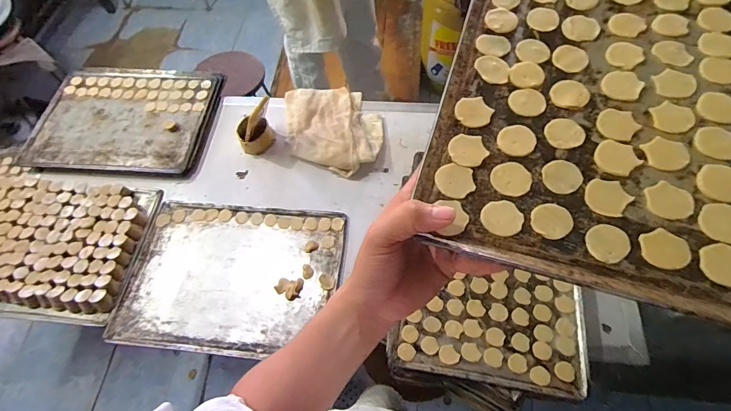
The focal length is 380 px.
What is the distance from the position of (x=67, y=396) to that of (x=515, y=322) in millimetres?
1820

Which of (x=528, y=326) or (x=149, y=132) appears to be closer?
(x=528, y=326)

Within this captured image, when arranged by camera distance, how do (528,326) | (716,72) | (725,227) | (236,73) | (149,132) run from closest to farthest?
(725,227), (716,72), (528,326), (149,132), (236,73)

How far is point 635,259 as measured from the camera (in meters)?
0.270

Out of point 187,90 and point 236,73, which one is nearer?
point 187,90

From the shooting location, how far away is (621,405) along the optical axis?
1269mm

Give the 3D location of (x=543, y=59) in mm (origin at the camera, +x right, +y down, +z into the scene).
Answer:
(168, -137, 354)

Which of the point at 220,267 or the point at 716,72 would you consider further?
the point at 220,267

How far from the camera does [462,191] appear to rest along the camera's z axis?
30.7 cm

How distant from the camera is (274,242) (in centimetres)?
85.5

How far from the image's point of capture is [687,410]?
3.968 ft

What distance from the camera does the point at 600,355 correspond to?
0.707 meters

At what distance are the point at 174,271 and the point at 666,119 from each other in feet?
2.898

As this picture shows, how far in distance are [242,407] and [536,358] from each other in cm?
49.1

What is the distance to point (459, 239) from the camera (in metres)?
0.287

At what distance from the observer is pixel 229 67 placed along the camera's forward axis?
4.421ft

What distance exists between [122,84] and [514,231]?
1.178m

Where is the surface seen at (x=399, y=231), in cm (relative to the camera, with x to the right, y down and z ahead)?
(2.5, 1.9, 27.9)

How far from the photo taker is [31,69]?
2006 millimetres

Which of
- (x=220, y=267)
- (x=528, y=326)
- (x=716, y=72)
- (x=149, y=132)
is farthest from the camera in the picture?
(x=149, y=132)

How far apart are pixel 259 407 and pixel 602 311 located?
67.7cm

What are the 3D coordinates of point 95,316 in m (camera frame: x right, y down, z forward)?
(-0.570, 0.234, 0.796)

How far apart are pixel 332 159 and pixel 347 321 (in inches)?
23.89
